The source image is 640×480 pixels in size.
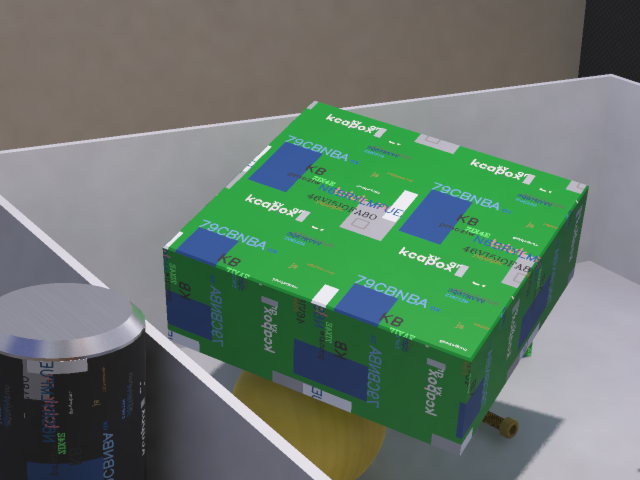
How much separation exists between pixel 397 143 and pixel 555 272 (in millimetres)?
88

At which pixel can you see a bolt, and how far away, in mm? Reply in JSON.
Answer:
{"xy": [502, 424], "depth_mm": 638}

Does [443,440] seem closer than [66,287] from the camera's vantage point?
No

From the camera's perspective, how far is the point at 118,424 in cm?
43.1

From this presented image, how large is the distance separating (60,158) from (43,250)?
12.5cm

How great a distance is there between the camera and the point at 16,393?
16.47 inches

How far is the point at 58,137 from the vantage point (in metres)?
3.43

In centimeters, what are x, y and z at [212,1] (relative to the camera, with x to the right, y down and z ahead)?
(-27.7, -61.5, 358.1)

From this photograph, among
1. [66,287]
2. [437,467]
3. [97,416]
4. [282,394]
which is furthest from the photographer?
[437,467]

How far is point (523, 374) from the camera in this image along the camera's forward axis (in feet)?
2.31

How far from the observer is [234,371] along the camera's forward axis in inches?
27.38

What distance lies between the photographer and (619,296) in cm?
80.7

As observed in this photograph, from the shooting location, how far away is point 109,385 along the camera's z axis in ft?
1.39

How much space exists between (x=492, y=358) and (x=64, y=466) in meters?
0.17

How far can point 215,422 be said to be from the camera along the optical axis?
0.42 metres

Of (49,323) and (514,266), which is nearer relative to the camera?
(49,323)

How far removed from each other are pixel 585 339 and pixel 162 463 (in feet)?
1.14

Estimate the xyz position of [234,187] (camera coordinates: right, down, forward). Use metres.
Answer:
(-0.035, -0.022, 0.570)
